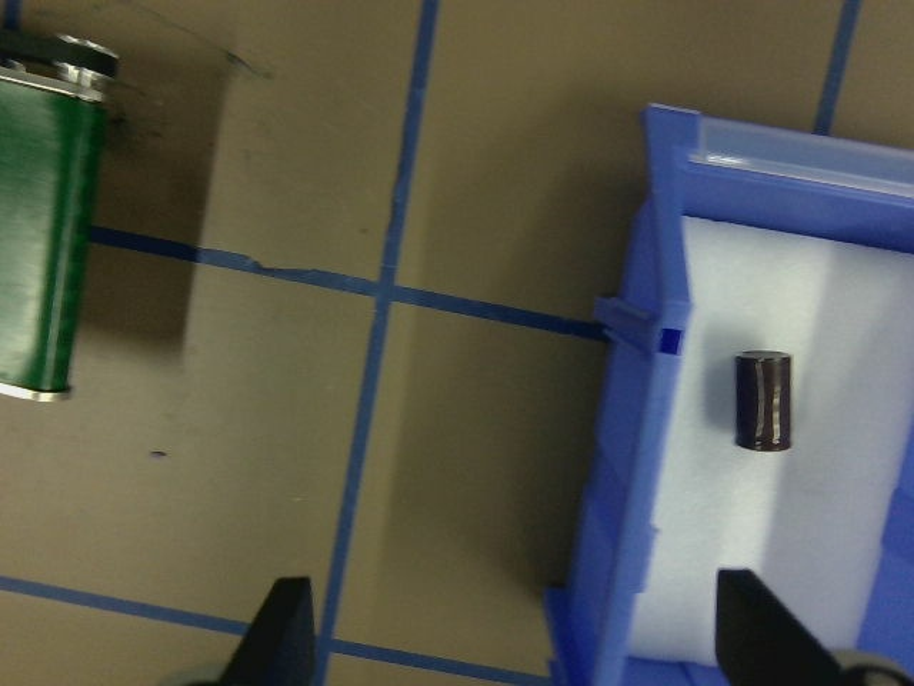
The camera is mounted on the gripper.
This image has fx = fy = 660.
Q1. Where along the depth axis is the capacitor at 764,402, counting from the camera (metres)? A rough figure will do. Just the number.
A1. 0.38

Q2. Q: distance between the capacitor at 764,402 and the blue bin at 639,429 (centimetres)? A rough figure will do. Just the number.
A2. 13

